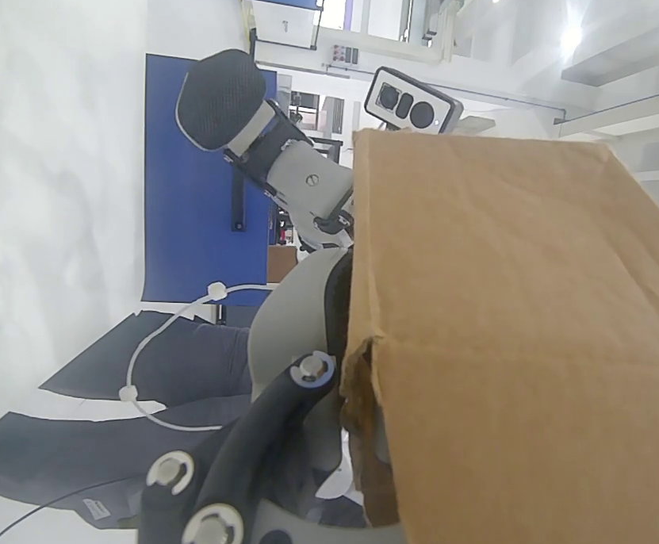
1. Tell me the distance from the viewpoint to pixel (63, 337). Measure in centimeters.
37.7 centimeters
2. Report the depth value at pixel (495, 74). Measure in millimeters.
5969 millimeters
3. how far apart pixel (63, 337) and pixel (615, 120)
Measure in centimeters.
642.3 centimeters
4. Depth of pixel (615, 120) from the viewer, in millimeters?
4808 millimeters
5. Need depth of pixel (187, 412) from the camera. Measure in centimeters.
74.2 centimeters
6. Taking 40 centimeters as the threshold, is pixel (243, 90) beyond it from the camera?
Nope
